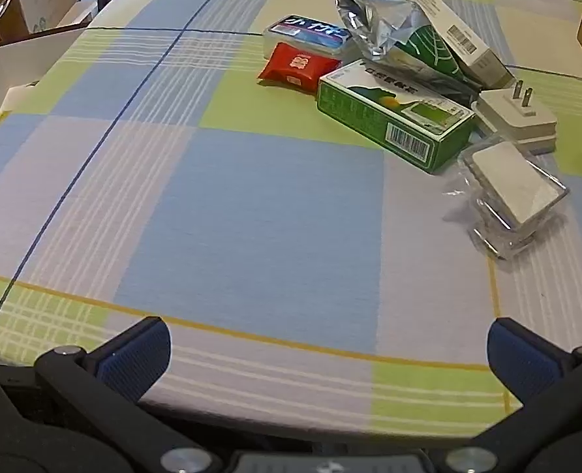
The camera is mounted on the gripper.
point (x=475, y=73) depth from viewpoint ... 38.4 centimeters
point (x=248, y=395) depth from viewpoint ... 23.4 centimeters
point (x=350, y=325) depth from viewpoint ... 26.1 centimeters
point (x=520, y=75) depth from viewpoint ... 44.8 centimeters
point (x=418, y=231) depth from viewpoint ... 30.5 centimeters
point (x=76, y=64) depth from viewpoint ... 45.3 centimeters
